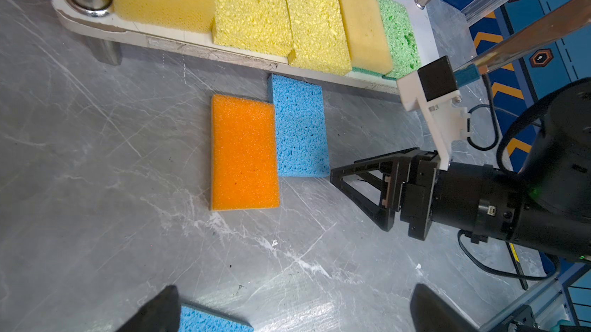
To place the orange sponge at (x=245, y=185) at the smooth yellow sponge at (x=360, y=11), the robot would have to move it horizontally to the right in the image.
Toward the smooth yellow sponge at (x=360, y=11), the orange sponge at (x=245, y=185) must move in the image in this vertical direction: up.
